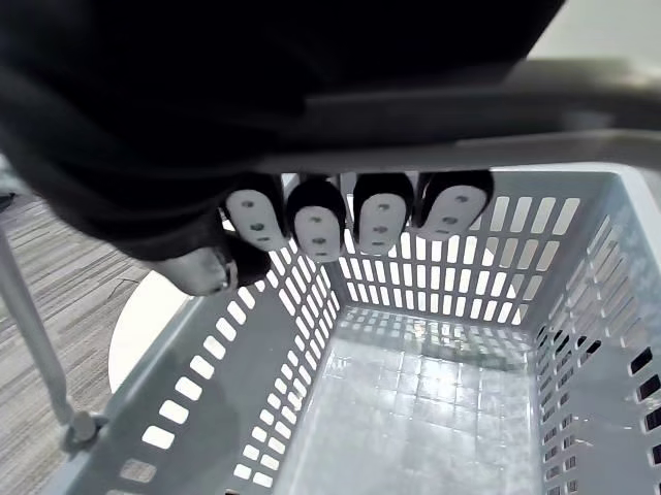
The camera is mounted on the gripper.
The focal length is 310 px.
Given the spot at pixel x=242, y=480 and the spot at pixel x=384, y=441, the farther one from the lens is the spot at pixel x=384, y=441.
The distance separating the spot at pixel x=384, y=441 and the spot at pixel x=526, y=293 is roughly 18.7 centimeters.
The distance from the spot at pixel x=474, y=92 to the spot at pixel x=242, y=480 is 26.8 centimeters.
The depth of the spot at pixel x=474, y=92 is 4.9 centimeters.
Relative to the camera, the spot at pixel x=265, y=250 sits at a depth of 9.6 centimeters.
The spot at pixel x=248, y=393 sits 23.0 centimeters from the camera.
